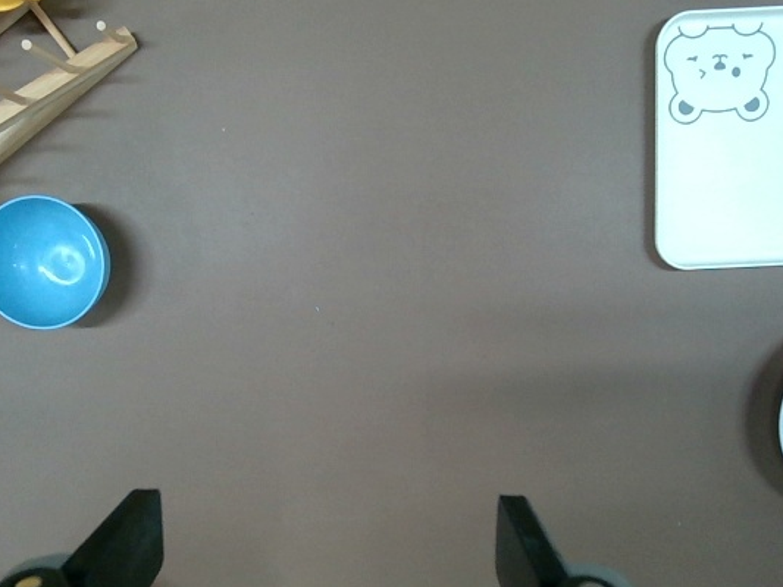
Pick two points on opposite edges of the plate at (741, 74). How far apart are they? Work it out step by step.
Actual span ≈ 26.6 cm
Edge pixels: (743, 9), (743, 266)
Span in pixels = 266 − 9 = 257 px
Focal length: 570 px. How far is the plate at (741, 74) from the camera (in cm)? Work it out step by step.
Depth = focal length × actual span / span in pixels = 570 × 26.6 / 257 = 59.0 cm
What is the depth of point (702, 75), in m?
0.593
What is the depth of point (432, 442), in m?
0.636
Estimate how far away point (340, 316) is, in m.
0.624
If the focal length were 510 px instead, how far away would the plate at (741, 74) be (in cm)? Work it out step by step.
Depth = focal length × actual span / span in pixels = 510 × 26.6 / 257 = 52.8 cm
